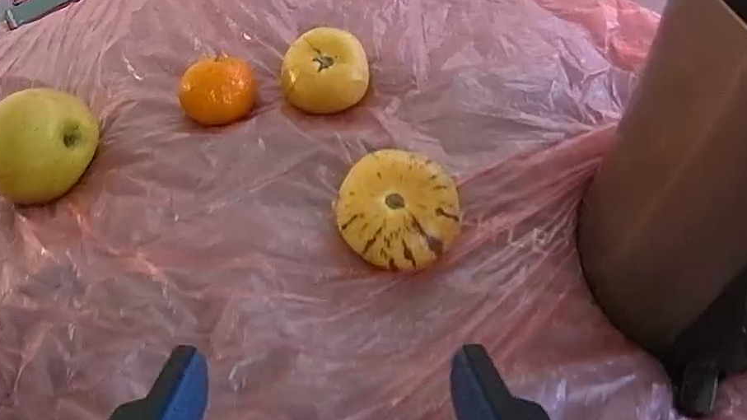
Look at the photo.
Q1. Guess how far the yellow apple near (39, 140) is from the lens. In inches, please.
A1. Around 9.4in.

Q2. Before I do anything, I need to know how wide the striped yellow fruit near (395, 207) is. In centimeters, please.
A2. Somewhere near 5.4cm.

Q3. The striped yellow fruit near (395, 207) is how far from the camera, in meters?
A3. Somewhere near 0.209m.

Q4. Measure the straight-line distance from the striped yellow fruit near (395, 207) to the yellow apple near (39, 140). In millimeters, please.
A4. I get 189mm.

